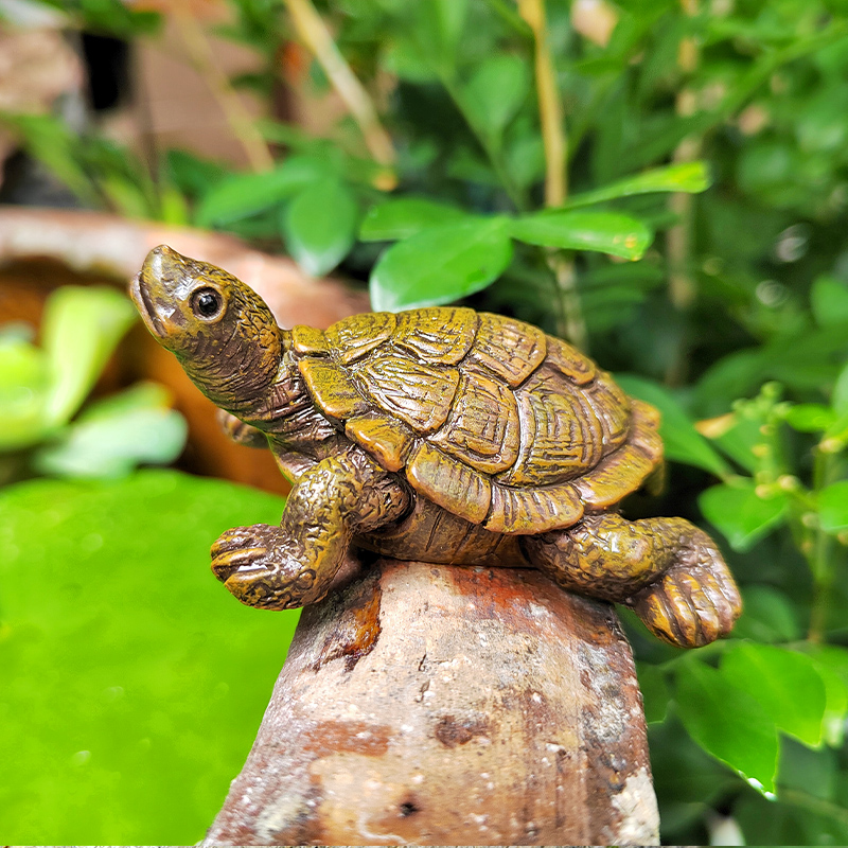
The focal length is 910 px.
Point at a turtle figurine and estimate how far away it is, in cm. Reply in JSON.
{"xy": [431, 448], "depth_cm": 13.3}
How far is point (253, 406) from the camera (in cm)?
14.0
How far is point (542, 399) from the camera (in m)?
0.139
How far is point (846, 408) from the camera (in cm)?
14.9
